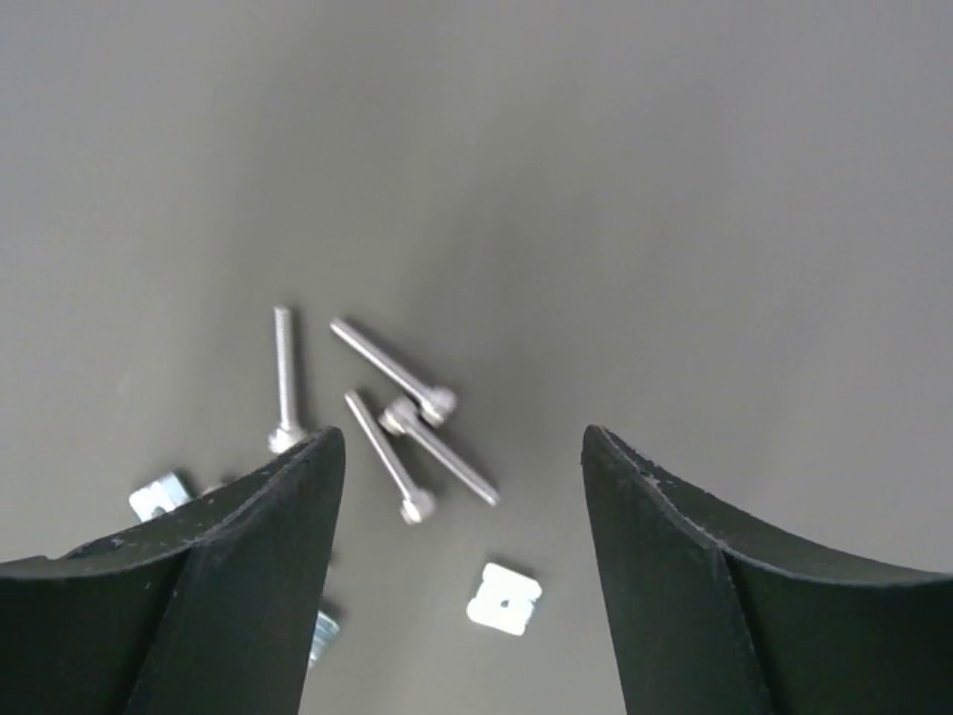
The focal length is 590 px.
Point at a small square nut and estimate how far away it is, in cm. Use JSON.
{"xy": [164, 495], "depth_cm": 19.5}
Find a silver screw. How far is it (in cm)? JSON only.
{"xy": [402, 420], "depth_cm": 19.9}
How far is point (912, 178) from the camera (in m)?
0.21
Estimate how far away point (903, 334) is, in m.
0.21
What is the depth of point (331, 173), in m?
0.20
